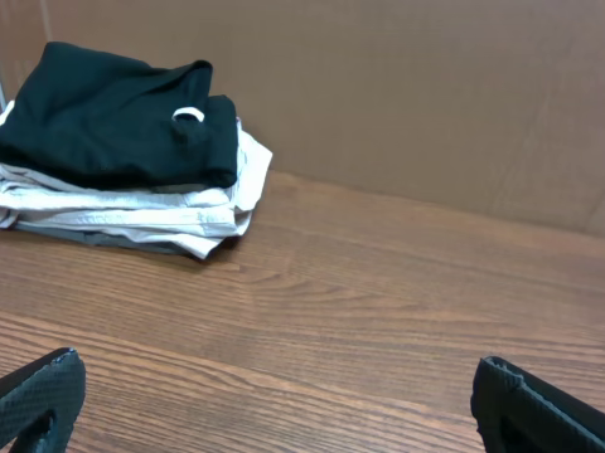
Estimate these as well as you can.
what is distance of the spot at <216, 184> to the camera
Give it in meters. 0.398 meters
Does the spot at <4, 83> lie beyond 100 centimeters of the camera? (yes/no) No
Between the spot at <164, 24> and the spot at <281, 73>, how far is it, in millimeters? 166 millimeters
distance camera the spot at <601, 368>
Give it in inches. 14.7 inches
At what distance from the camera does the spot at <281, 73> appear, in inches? 21.5 inches
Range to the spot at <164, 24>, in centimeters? 52.6 centimeters
